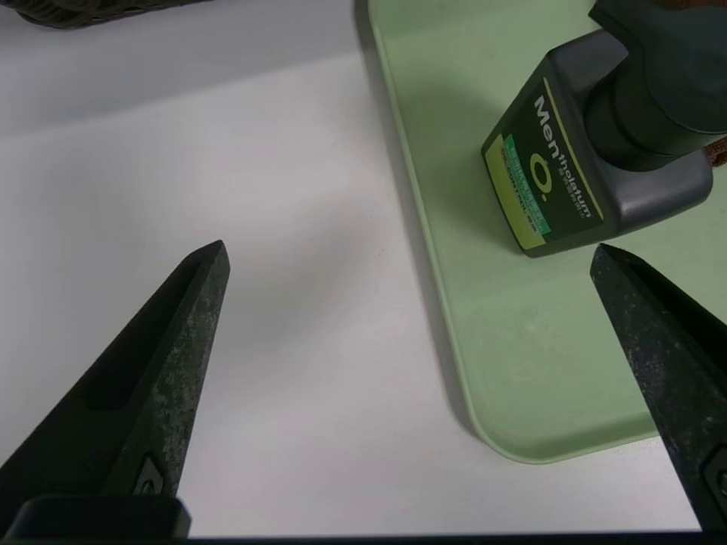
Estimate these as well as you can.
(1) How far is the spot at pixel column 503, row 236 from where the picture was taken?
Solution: 248 mm
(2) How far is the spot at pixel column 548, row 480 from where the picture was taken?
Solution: 240 mm
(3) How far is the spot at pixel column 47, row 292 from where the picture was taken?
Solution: 254 mm
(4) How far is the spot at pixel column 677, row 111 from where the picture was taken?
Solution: 113 mm
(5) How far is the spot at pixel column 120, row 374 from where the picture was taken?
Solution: 81 mm
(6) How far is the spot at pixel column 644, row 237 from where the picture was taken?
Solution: 246 mm
